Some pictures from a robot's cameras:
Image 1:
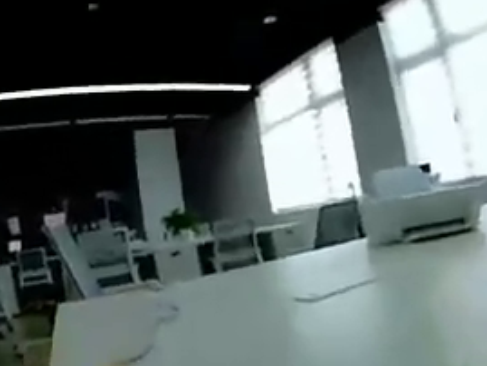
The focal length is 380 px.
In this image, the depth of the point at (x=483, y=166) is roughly 2.47m.
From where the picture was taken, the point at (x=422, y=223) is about 1.18m away.
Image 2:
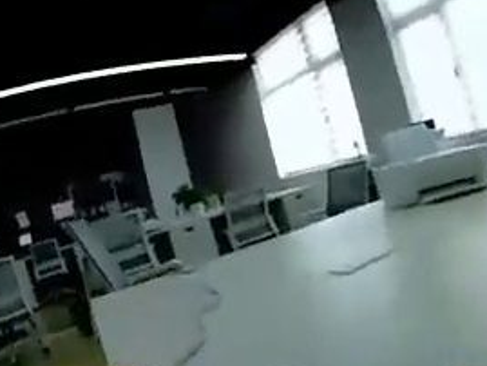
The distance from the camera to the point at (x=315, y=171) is 4.34m.
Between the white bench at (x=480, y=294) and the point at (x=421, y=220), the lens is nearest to the white bench at (x=480, y=294).
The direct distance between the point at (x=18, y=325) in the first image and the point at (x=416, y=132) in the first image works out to 5.03m.
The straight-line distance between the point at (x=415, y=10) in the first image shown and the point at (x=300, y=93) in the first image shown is 1.75m.
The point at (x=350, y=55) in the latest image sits 3.47m from the camera.
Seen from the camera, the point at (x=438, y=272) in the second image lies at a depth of 0.54m.
